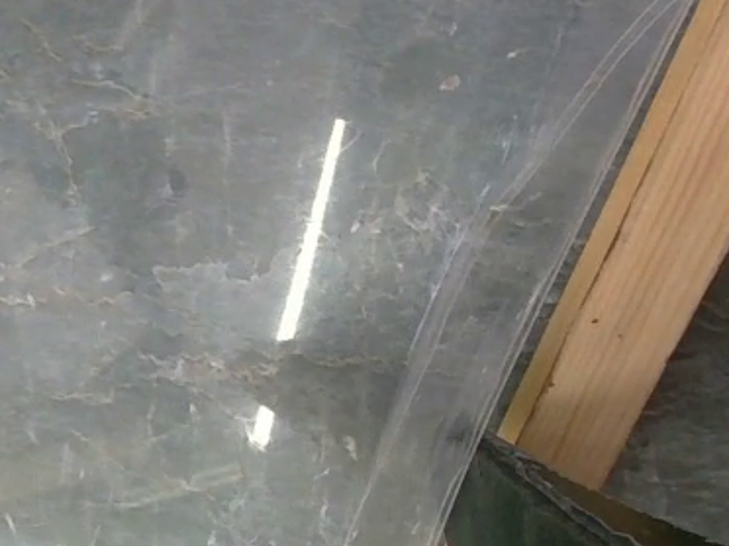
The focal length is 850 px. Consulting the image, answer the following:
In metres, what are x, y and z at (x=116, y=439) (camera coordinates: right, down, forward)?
(-0.062, 0.042, 0.203)

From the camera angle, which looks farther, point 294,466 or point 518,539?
point 294,466

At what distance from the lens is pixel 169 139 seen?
188mm

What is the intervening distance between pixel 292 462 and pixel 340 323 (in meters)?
0.03

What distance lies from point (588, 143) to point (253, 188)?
6.6cm

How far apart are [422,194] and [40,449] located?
0.404 ft

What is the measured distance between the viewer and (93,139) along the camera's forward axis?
0.640 feet

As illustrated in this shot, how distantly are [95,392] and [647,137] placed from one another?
136 mm

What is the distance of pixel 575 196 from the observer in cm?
15.9

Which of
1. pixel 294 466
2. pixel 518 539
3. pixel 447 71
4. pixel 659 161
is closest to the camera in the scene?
pixel 518 539

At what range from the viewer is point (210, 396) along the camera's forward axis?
0.627 ft

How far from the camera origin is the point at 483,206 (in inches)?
6.48

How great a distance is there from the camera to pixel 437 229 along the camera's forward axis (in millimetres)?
168

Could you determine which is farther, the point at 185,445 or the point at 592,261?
the point at 185,445

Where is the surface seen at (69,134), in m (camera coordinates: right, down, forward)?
(-0.071, -0.034, 0.198)

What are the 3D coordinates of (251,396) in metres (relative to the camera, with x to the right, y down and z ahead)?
(-0.025, 0.028, 0.187)

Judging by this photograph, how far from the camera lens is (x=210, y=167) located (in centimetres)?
18.5

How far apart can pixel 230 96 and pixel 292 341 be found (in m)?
0.05

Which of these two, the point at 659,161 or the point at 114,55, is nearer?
the point at 659,161

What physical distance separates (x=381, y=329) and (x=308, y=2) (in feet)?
0.22

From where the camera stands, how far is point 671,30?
0.15 metres

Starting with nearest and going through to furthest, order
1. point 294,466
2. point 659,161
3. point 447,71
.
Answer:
point 659,161
point 447,71
point 294,466

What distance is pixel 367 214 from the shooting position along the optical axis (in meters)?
0.17
